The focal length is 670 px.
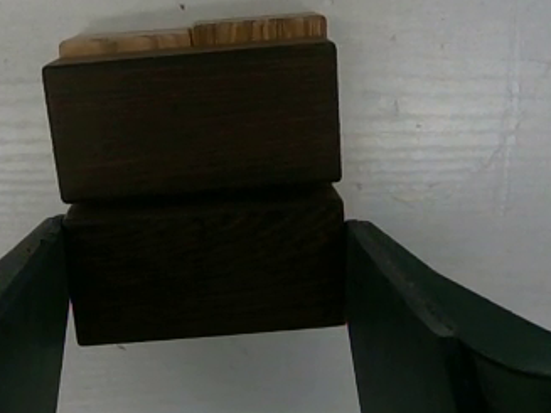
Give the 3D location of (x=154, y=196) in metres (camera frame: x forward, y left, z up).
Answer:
(0.137, 0.025, 0.002)

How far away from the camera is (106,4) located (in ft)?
0.49

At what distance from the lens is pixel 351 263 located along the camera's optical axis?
14.2 centimetres

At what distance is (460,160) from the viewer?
0.17 meters

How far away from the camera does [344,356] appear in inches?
7.32

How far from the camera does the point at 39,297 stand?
0.383 ft

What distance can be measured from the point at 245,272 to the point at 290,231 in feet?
0.04

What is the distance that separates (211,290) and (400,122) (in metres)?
0.06

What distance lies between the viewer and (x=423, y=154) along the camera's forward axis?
168mm

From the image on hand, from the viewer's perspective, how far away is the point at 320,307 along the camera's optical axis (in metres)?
0.14

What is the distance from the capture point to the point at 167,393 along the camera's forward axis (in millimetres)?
187

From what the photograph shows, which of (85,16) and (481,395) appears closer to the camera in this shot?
(481,395)

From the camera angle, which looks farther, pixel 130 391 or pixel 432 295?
pixel 130 391

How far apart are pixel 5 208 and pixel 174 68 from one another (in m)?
0.07

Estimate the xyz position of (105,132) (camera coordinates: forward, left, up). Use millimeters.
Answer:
(131, 34, 15)

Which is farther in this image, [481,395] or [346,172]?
[346,172]

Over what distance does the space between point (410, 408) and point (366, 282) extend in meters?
0.03

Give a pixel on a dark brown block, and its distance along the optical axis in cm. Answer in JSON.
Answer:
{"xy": [203, 267], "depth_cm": 14.0}
